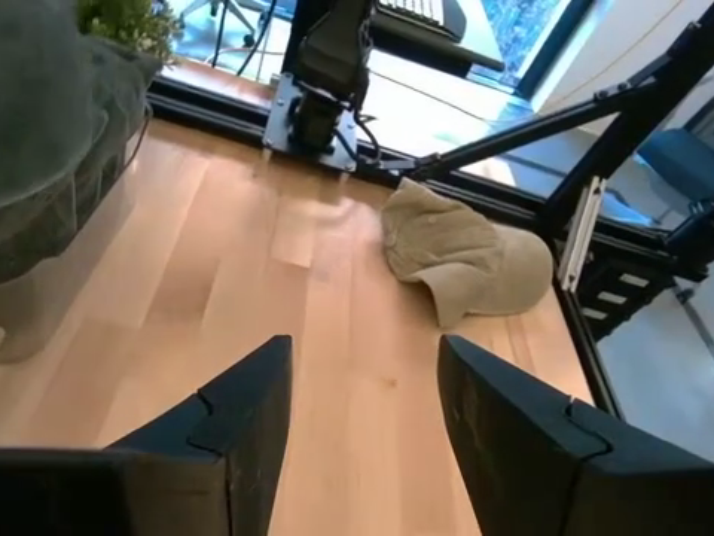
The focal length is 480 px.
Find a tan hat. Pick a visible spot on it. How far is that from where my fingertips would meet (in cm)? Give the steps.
Where the fingertips would meet: at (355, 357), depth ≈ 11.0 cm
Tan hat: at (482, 262), depth ≈ 53.9 cm
Ahead = object depth - fingertip depth = 53.9 - 11.0 = 42.9 cm
Right of the fingertips ≈ 18.2 cm
Down from the fingertips ≈ -3.1 cm
Straight-line distance = √(ahead² + right² + down²) = √(42.9² + 18.2² + (-3.1)²) = 46.7 cm
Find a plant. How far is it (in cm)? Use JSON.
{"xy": [139, 23], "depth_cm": 44.4}
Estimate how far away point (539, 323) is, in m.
0.574
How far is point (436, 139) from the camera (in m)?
0.809
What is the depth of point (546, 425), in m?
0.064
